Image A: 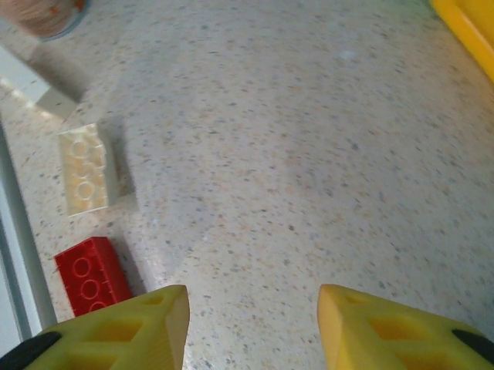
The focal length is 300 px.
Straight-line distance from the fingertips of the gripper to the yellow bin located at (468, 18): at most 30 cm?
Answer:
Yes.
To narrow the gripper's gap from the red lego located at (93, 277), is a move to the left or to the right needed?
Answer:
Left.
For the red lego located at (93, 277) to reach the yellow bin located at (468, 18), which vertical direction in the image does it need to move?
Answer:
Up.
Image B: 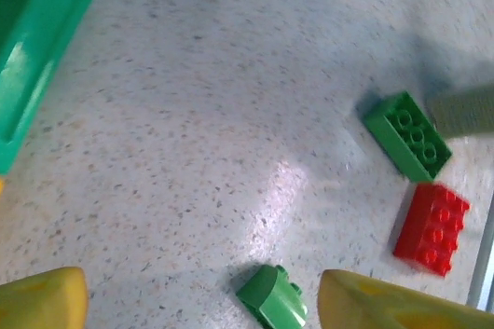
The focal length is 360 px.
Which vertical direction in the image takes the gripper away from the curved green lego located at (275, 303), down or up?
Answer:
Up.
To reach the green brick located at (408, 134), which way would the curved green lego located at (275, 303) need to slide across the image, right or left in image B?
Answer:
Right.
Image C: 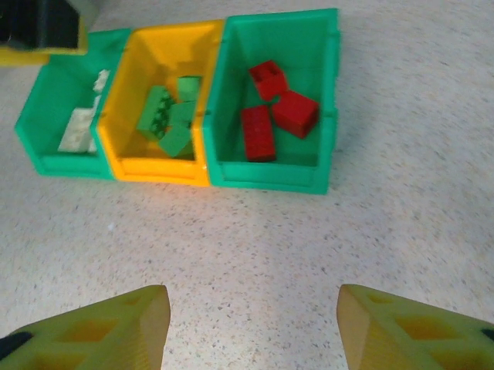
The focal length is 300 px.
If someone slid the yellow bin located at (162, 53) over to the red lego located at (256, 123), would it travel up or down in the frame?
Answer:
Down.
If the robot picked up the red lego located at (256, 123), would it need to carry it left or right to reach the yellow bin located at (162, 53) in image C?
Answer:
Left.
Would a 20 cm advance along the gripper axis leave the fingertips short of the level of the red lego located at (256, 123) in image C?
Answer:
Yes.
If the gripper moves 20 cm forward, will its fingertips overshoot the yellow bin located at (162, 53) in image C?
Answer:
No.
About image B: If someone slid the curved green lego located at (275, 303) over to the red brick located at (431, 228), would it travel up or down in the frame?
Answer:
Up.
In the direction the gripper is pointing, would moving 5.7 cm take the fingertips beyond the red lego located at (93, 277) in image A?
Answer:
No.
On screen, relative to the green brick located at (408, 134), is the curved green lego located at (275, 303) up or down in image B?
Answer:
Down.
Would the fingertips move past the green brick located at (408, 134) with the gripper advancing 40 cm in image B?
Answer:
Yes.
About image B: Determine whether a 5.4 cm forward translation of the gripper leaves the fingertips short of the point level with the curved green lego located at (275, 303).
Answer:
Yes.
